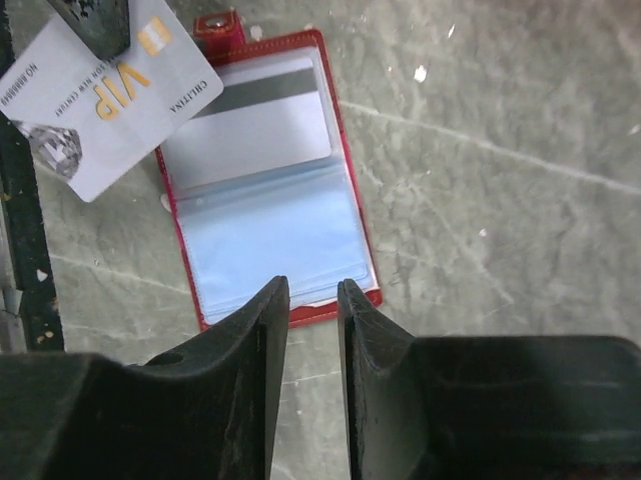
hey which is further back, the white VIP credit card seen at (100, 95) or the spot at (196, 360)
The white VIP credit card seen at (100, 95)
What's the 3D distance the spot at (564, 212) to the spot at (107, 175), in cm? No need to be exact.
24 centimeters
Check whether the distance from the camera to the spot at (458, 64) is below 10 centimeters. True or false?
False
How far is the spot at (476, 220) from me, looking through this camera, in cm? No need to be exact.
23 centimeters
